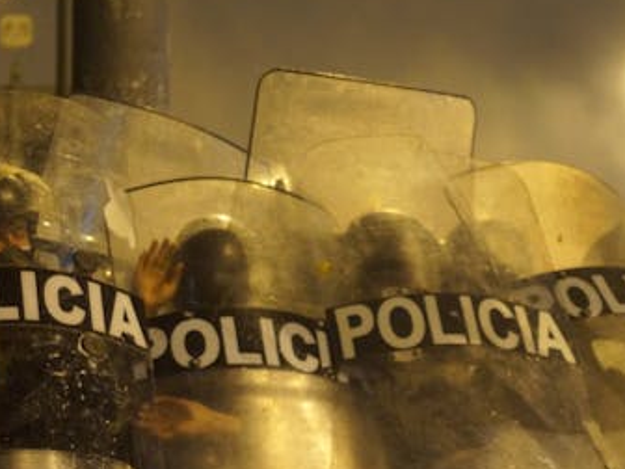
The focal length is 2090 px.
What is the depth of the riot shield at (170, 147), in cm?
423.0
